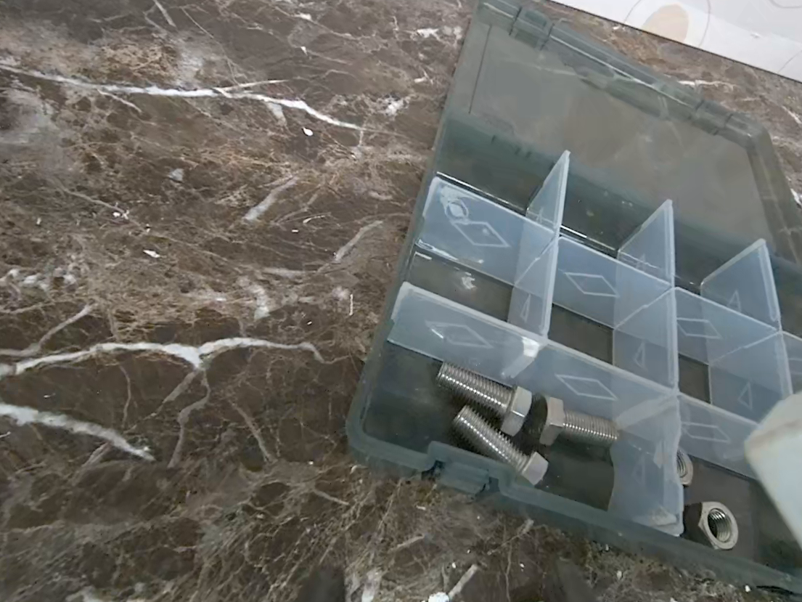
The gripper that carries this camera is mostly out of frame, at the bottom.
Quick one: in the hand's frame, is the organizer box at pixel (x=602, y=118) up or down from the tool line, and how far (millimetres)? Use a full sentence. In the gripper's frame, the vertical correction needed to align with the organizer box at pixel (x=602, y=118) is 42 millimetres up.
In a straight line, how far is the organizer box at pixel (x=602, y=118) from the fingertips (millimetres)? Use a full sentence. The separation between the fingertips and the organizer box at pixel (x=602, y=118) measures 412 millimetres.
